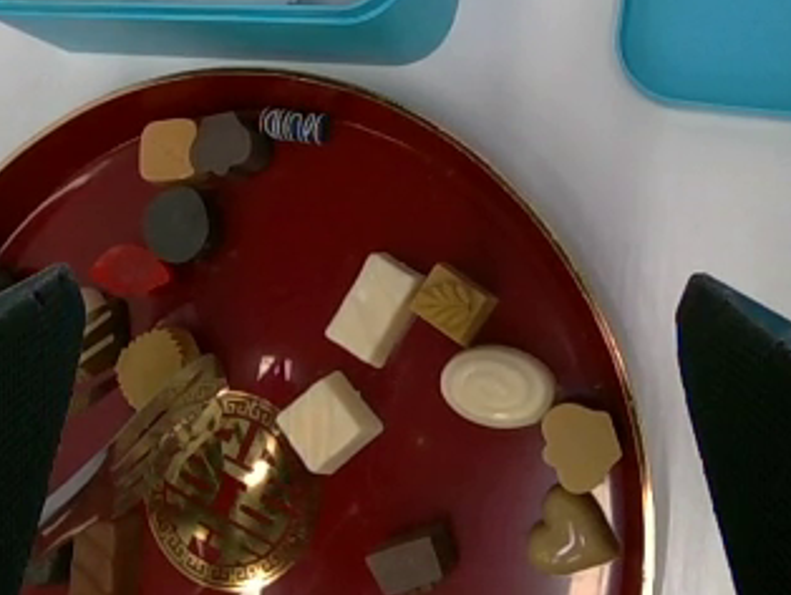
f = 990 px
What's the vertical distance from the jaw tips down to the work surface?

0.193 metres

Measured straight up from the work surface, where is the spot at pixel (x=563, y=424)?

0.018 metres

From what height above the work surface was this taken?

0.335 metres

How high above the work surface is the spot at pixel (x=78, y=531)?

0.016 metres

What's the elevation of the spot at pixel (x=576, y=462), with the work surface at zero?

0.018 metres

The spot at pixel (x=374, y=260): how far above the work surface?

0.017 metres

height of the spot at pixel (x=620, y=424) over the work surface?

0.017 metres

